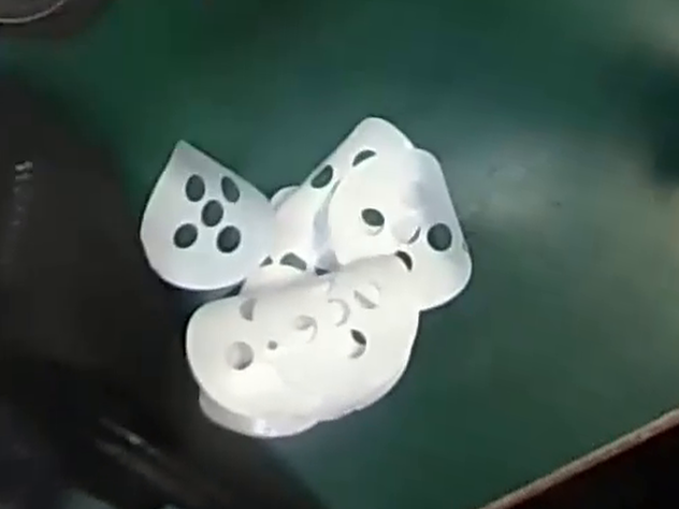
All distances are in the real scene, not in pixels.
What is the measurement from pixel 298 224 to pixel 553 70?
0.116 metres

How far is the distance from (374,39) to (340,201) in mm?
71

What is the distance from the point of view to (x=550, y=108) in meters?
0.334

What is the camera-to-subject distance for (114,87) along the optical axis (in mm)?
332

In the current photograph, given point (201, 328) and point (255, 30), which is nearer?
point (201, 328)

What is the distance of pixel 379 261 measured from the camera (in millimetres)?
317

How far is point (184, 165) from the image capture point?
0.327 meters

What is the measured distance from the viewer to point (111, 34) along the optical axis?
1.076ft

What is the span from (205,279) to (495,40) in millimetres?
148

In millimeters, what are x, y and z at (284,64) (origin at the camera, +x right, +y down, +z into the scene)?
(-23, -79, 347)

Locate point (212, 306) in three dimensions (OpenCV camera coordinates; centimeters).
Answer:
(-4.7, 1.9, 30.8)

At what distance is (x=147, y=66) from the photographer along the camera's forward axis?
33.5cm

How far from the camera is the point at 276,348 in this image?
315 mm

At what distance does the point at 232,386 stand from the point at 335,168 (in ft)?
0.304

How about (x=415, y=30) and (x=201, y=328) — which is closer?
(x=201, y=328)

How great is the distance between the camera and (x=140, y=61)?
13.14 inches

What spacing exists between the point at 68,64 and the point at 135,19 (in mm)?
32

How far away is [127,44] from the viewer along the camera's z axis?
0.330 m

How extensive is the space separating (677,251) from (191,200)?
0.188 metres

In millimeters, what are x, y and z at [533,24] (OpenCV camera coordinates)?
(75, -89, 326)
